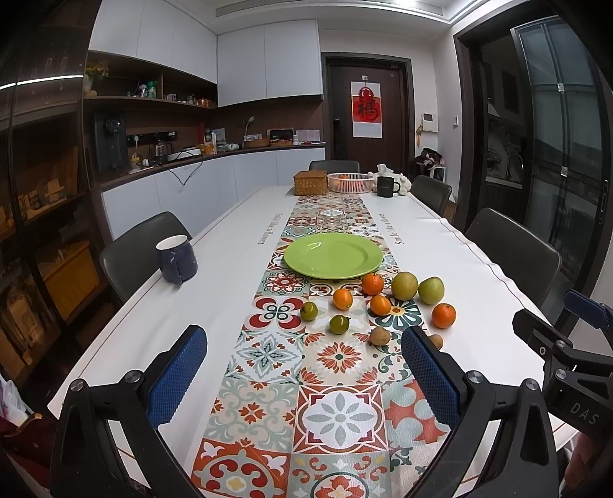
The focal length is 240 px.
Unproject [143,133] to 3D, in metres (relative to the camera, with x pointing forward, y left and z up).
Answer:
(1.288, 1.216, 0.968)

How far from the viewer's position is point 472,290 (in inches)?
15.50

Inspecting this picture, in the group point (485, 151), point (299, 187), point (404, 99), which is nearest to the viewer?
point (299, 187)

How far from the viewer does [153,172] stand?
1040 millimetres

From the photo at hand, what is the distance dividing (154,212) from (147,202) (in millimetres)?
85

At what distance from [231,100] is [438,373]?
97.20 inches

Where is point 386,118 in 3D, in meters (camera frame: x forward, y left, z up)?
(2.180, -0.926, 1.598)

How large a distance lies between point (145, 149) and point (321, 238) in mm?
1619

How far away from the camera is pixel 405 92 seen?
1.91 meters

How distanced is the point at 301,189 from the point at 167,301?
875 mm

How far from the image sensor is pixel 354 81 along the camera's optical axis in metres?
2.02

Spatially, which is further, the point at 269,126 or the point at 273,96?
the point at 269,126

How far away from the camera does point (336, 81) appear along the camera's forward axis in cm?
204.2

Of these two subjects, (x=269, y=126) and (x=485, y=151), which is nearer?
(x=485, y=151)

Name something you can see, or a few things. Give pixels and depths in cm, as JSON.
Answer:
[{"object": "wicker box", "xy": [310, 183], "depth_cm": 111.3}, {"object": "white basket", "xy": [351, 182], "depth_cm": 111.3}, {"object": "black mug", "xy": [387, 186], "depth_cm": 105.5}, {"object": "empty green plate", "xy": [332, 256], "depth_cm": 54.3}, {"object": "dark blue mug", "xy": [176, 259], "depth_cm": 44.9}]

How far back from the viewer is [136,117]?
45.77 inches

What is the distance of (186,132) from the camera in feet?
6.08

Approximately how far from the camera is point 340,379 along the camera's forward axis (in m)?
0.26
